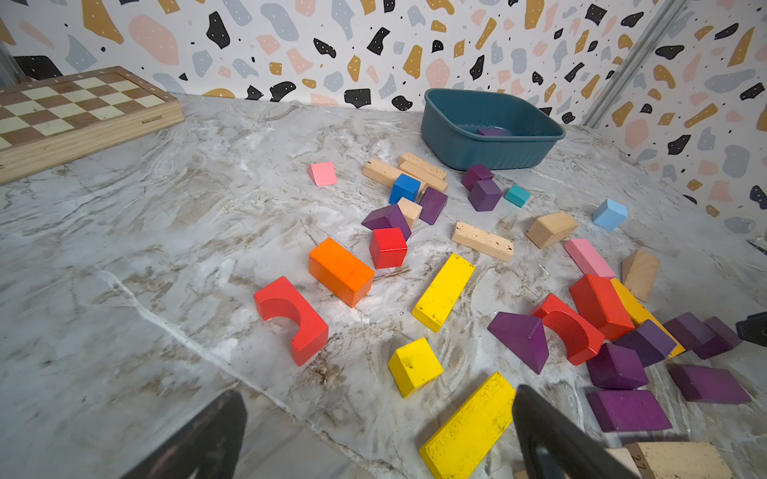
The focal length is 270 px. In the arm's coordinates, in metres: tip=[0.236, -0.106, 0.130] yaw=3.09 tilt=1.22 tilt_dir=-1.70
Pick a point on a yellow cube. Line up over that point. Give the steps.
Yellow cube: pixel (414, 363)
Going straight down, the gripper lands at: (345, 452)
Error right in the picture ≈ 0.044 m
Error up in the picture ≈ 0.047 m
Picture right, in the arm's axes = (cos(yaw), sin(yaw)) = (cos(3.09), sin(3.09)) = (-0.999, 0.052)
Picture up, in the arm's axes = (-sin(yaw), cos(yaw)) = (-0.052, -0.999)
Move = error right * picture right + error up * picture up = 0.044 * (-0.999, 0.052) + 0.047 * (-0.052, -0.999) = (-0.046, -0.045) m
Goal = tip + move = (0.236, -0.106) + (-0.046, -0.045) = (0.190, -0.151) m
Length of the move = sqrt((-0.046)^2 + (-0.045)^2) = 0.064 m
Lined up before the move (within 0.02 m)? 0.064 >= 0.02, so no
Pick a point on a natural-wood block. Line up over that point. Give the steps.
Natural-wood block: pixel (488, 243)
Going straight down, the gripper lands at: (345, 452)
Error right in the picture ≈ 0.154 m
Error up in the picture ≈ 0.193 m
Picture right, in the arm's axes = (cos(yaw), sin(yaw)) = (cos(3.09), sin(3.09)) = (-0.999, 0.052)
Picture up, in the arm's axes = (-sin(yaw), cos(yaw)) = (-0.052, -0.999)
Move = error right * picture right + error up * picture up = 0.154 * (-0.999, 0.052) + 0.193 * (-0.052, -0.999) = (-0.164, -0.185) m
Goal = tip + move = (0.236, -0.106) + (-0.164, -0.185) = (0.072, -0.291) m
Length of the move = sqrt((-0.164)^2 + (-0.185)^2) = 0.247 m
Lined up before the move (within 0.02 m)? 0.247 >= 0.02, so no
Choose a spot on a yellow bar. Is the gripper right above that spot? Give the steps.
Yellow bar: pixel (459, 444)
Going straight down, the gripper lands at: (345, 452)
Error right in the picture ≈ 0.076 m
Error up in the picture ≈ 0.004 m
Picture right, in the arm's axes = (cos(yaw), sin(yaw)) = (cos(3.09), sin(3.09)) = (-0.999, 0.052)
Picture up, in the arm's axes = (-sin(yaw), cos(yaw)) = (-0.052, -0.999)
Move = error right * picture right + error up * picture up = 0.076 * (-0.999, 0.052) + 0.004 * (-0.052, -0.999) = (-0.076, 0.000) m
Goal = tip + move = (0.236, -0.106) + (-0.076, 0.000) = (0.160, -0.106) m
Length of the move = sqrt((-0.076)^2 + 0.000^2) = 0.076 m
Lined up (within 0.02 m)? 0.076 >= 0.02, so no
